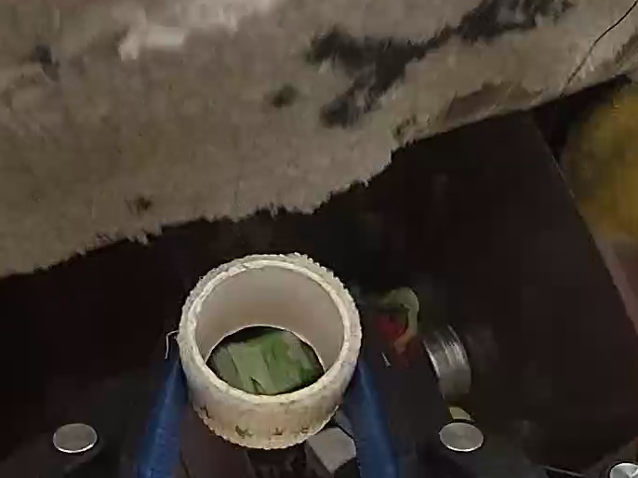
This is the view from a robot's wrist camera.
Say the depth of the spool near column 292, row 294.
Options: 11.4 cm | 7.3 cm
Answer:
11.4 cm
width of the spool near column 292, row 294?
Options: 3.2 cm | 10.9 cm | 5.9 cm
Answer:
3.2 cm
